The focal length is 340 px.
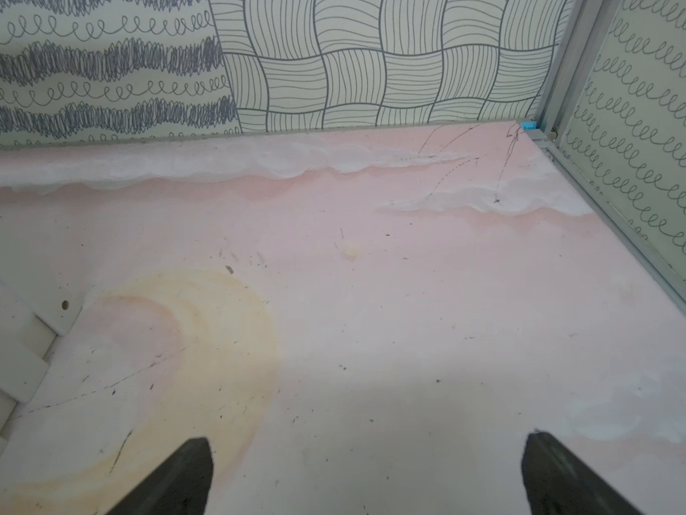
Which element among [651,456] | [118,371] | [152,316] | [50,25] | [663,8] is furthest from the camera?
[50,25]

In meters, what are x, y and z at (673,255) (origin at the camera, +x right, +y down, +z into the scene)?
(0.311, -0.001, 0.296)

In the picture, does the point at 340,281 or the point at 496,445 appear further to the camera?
the point at 340,281

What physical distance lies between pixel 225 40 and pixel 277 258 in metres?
0.241

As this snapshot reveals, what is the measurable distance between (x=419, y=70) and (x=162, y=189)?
0.989 feet

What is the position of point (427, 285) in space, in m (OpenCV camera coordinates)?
(0.062, 0.018, 0.239)

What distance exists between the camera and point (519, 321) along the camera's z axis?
21.5 centimetres

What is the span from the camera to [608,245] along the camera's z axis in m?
0.256

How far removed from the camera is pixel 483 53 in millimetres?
382

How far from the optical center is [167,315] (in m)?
0.231

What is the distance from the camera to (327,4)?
0.342 meters

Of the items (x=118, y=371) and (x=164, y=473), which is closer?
(x=164, y=473)

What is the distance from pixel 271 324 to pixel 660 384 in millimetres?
235

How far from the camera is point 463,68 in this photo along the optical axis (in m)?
0.392

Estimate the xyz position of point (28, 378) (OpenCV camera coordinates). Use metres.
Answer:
(-0.173, 0.062, 0.196)

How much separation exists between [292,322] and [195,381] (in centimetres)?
6.3

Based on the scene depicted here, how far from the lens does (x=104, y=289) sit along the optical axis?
248 mm

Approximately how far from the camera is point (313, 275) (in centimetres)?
24.9

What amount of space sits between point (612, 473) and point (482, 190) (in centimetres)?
21.9

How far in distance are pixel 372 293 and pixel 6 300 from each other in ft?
0.681

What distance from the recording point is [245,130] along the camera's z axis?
42.1 cm

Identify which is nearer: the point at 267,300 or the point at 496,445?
the point at 496,445

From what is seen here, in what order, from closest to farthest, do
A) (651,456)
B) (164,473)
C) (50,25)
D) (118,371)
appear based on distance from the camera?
1. (164,473)
2. (651,456)
3. (118,371)
4. (50,25)
